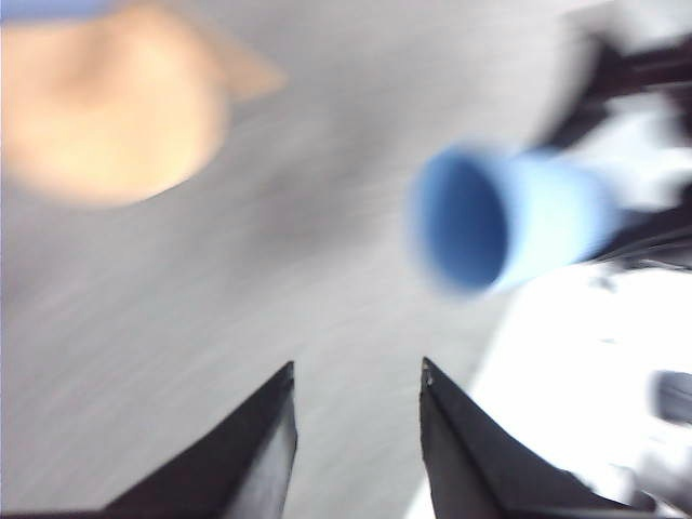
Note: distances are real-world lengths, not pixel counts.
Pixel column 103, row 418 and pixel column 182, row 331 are 72 mm apart.
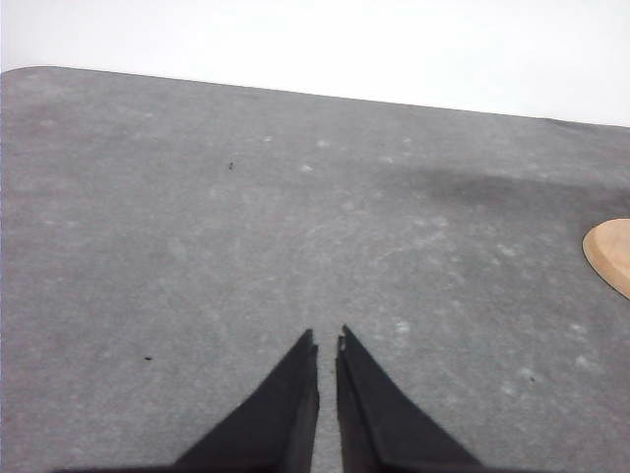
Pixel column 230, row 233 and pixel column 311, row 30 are 415 mm apart.
